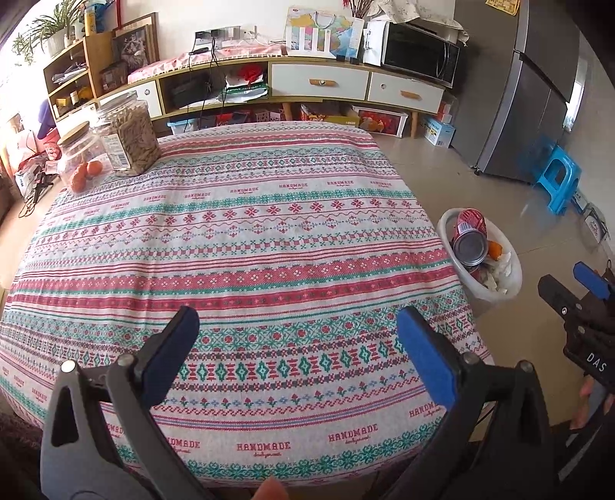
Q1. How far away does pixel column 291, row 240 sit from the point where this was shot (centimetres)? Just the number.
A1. 27

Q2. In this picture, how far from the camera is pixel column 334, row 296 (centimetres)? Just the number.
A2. 22

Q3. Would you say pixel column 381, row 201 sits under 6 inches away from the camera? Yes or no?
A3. No.

